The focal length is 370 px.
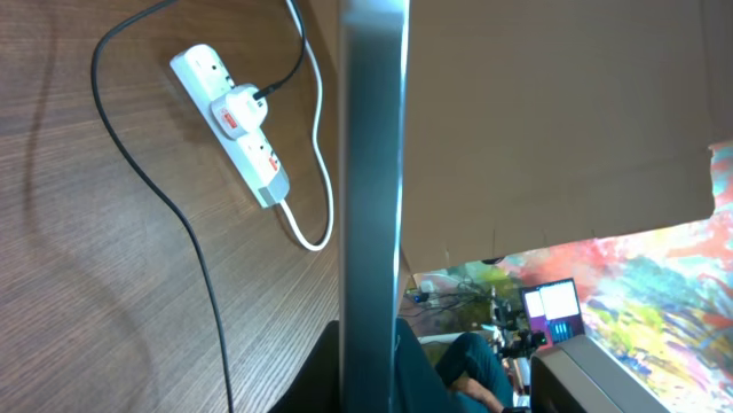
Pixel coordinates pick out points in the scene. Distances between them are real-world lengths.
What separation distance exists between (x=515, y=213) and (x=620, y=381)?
76.4 centimetres

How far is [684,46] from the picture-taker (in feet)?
2.172

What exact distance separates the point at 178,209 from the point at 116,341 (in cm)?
12.4

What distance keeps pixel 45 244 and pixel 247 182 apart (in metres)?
0.232

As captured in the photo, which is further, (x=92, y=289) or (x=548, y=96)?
(x=548, y=96)

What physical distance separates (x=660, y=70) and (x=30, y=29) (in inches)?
35.68

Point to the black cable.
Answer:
(176, 210)

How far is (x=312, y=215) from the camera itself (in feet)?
1.982

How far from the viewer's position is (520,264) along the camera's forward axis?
2.398 meters

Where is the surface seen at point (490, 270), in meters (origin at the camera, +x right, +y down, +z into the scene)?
(0.816, 0.413, 2.452)

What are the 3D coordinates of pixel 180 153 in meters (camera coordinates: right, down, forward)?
(-0.198, -0.058, 0.392)

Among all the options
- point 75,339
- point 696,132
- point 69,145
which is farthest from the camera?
point 696,132

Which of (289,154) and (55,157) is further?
(289,154)

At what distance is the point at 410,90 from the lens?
79.2 cm

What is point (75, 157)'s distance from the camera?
295 mm

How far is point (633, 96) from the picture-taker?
706 mm

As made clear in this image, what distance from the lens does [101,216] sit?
0.304 metres

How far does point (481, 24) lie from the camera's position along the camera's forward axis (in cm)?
71.7
